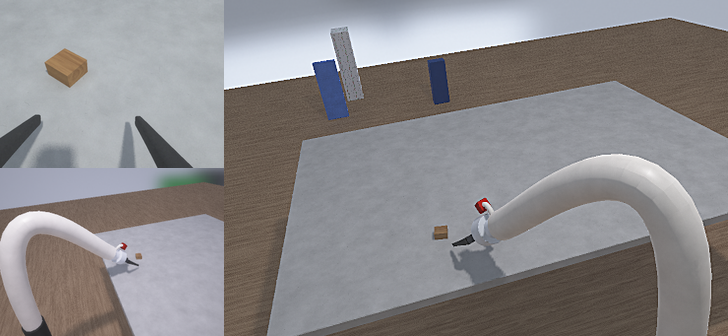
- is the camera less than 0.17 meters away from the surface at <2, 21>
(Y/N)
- N
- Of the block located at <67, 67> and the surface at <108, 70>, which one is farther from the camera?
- the surface at <108, 70>
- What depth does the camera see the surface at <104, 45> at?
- roughly 0.265 meters
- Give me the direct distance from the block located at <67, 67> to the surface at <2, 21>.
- roughly 0.205 meters
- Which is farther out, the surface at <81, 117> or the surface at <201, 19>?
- the surface at <201, 19>
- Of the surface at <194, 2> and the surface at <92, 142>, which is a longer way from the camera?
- the surface at <194, 2>
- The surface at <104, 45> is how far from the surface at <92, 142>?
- roughly 0.162 meters
